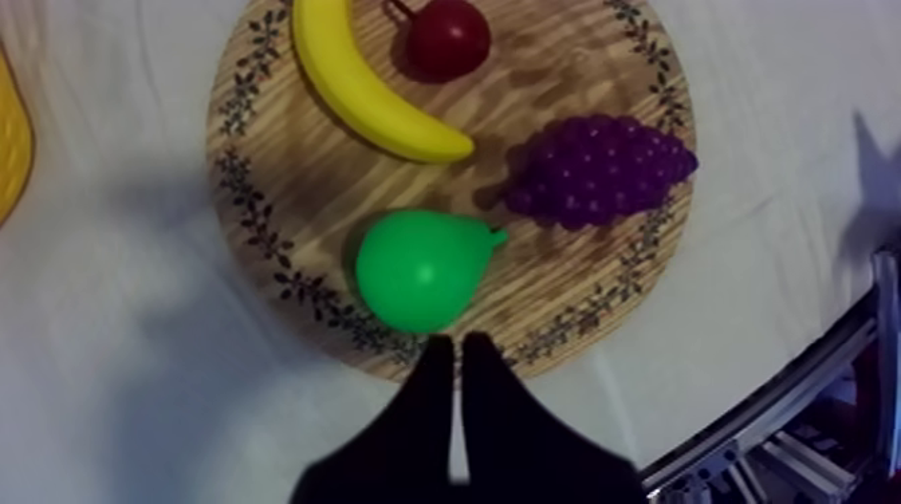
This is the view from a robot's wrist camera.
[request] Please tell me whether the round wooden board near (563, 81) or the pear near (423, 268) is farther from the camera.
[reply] The round wooden board
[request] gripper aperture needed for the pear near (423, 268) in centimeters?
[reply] 7.0 centimetres
